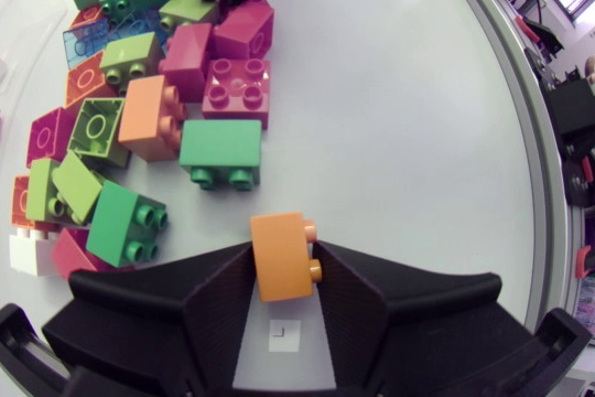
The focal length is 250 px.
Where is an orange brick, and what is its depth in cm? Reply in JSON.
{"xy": [281, 256], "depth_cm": 8.9}
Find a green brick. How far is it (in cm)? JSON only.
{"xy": [222, 153], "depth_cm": 9.2}
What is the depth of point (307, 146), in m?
0.129
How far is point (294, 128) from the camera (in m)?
0.130
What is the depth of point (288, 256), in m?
0.089
